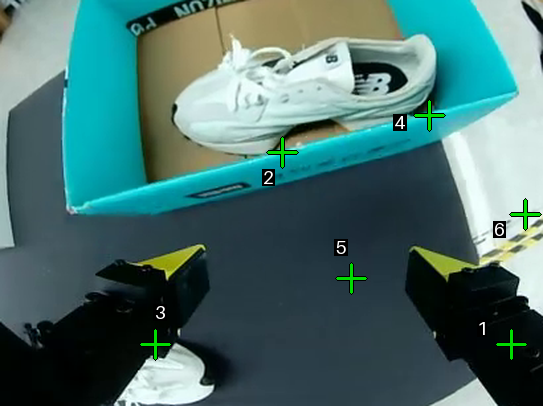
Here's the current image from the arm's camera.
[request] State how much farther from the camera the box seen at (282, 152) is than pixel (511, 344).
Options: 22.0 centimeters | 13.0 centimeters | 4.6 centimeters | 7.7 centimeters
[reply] 13.0 centimeters
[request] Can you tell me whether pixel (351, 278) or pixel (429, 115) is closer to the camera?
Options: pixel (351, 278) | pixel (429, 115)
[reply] pixel (429, 115)
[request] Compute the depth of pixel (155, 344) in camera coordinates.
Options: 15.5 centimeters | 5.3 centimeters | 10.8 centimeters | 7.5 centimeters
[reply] 7.5 centimeters
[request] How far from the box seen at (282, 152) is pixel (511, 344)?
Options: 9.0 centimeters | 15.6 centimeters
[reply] 15.6 centimeters
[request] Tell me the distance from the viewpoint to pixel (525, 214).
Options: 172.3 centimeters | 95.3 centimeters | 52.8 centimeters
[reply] 95.3 centimeters
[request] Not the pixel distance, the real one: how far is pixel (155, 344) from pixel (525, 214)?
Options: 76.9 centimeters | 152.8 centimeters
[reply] 152.8 centimeters
